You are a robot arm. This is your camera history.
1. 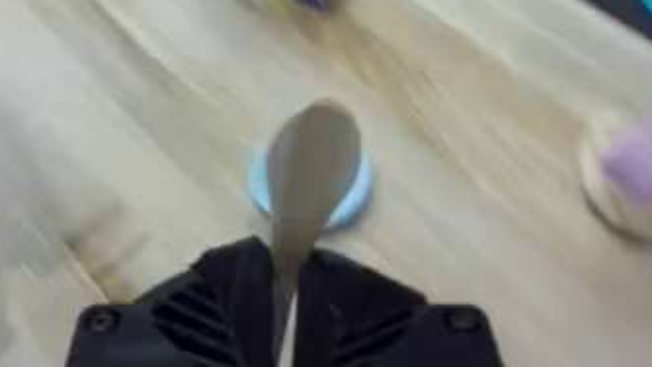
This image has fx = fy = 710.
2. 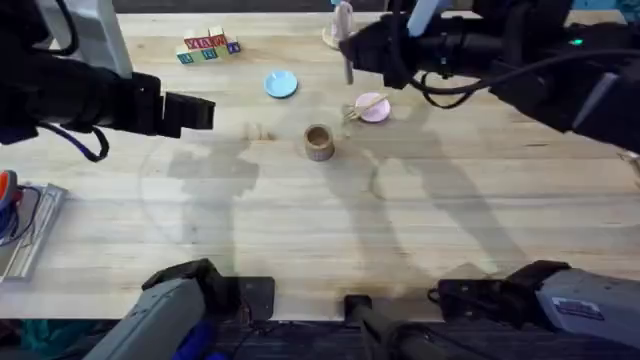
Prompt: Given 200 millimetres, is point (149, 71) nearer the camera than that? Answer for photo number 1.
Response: No.

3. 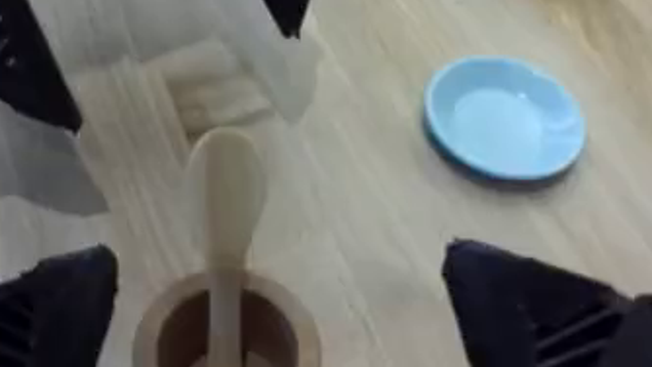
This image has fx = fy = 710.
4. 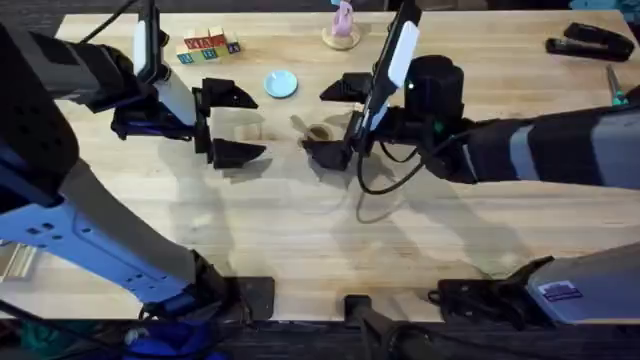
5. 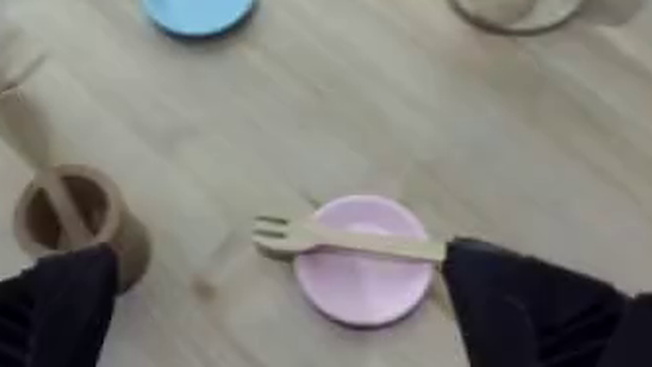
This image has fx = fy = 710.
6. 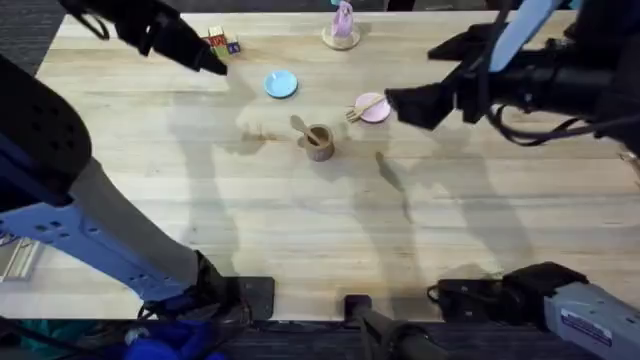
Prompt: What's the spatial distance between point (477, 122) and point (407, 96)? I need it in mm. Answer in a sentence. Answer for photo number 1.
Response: The distance of point (477, 122) from point (407, 96) is about 52 millimetres.

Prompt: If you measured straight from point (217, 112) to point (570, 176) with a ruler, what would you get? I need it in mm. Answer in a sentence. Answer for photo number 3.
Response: The actual distance between point (217, 112) and point (570, 176) is close to 174 millimetres.

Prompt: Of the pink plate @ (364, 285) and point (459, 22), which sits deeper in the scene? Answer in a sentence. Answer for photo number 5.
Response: For the pink plate @ (364, 285) versus point (459, 22), the deeper object is point (459, 22).

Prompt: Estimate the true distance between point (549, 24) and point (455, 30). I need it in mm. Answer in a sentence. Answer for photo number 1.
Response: The estimated distance from point (455, 30) to point (549, 24) is 68 millimetres.

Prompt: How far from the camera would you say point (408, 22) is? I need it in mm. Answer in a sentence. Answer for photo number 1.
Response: From the lens, point (408, 22) is about 556 millimetres away.

